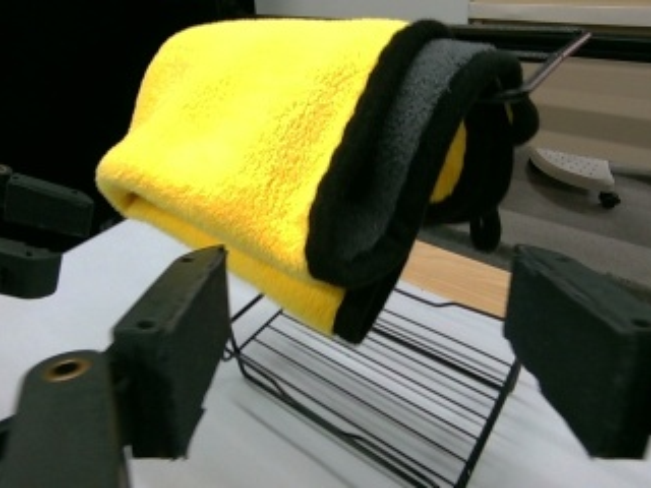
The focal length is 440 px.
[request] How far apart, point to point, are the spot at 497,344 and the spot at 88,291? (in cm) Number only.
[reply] 43.2
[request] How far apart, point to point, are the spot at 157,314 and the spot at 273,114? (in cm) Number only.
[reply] 9.8
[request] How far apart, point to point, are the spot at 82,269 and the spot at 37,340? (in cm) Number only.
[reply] 11.2
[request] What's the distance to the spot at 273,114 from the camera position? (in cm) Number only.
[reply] 15.2
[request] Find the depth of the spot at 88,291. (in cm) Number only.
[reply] 49.5
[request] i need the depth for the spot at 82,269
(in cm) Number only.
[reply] 53.0
